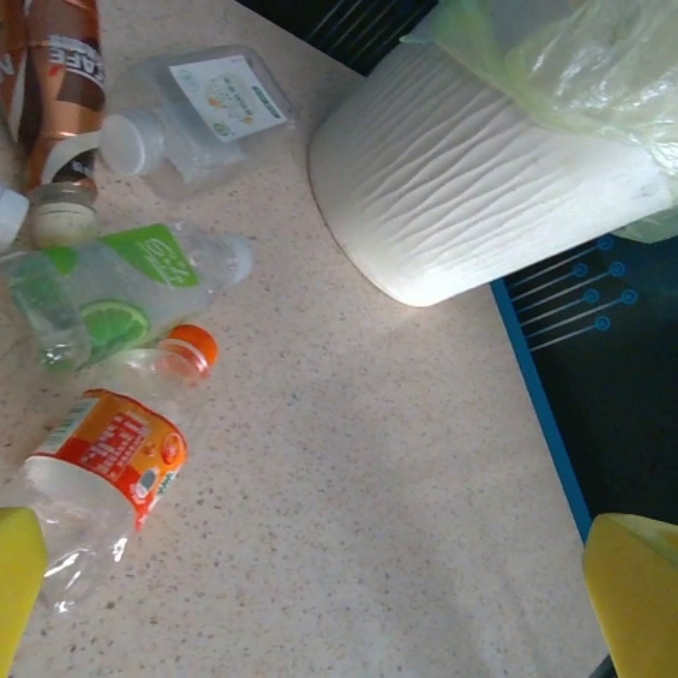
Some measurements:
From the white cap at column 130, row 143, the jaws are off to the right as seen in the photo.
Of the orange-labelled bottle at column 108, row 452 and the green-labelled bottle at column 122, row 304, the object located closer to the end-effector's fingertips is the orange-labelled bottle.
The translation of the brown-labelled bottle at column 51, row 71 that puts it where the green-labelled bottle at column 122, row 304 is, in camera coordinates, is 4.9cm to the right, 12.6cm down and 3.1cm back.
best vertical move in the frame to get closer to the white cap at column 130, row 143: up
